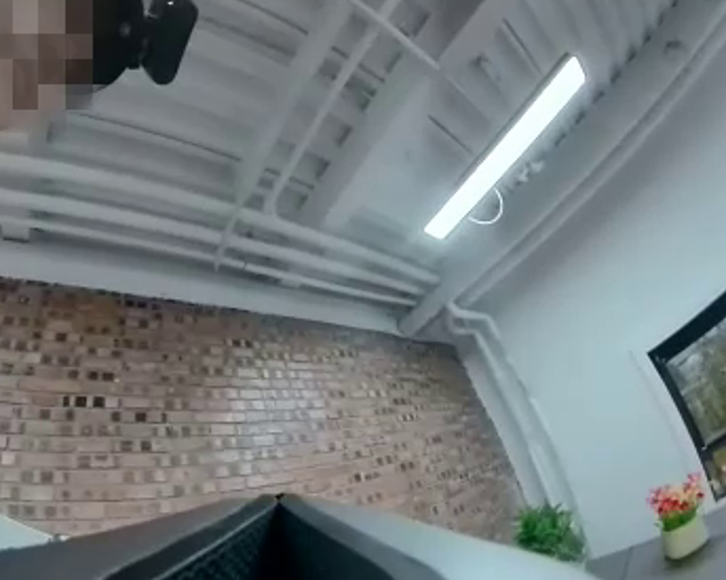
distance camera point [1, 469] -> approximately 563 mm
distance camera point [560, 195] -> approximately 2339 mm
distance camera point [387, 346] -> approximately 2708 mm
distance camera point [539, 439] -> approximately 2478 mm
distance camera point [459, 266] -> approximately 2839 mm
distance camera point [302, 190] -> approximately 2244 mm
